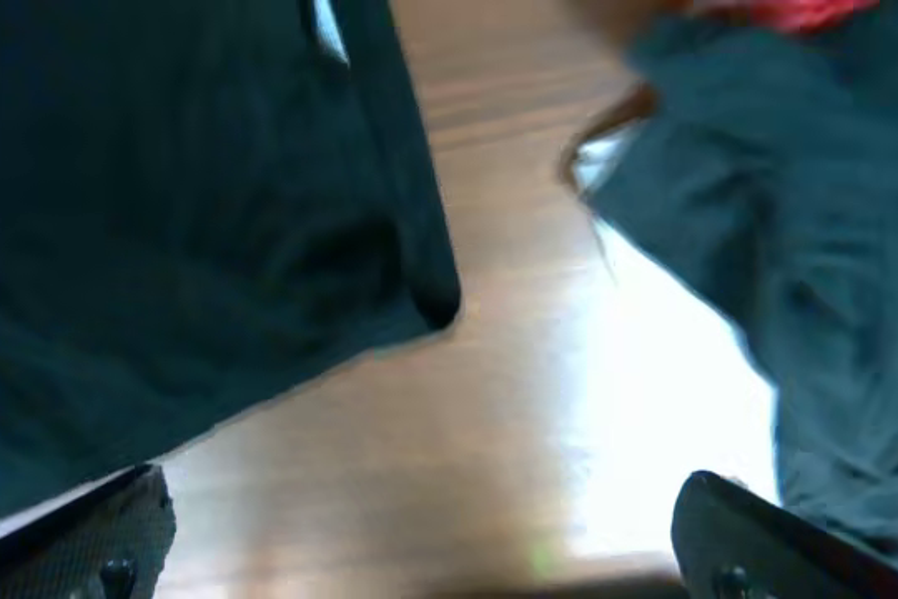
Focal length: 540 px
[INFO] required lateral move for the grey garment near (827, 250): Right.
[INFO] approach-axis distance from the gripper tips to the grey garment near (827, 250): 146 mm.
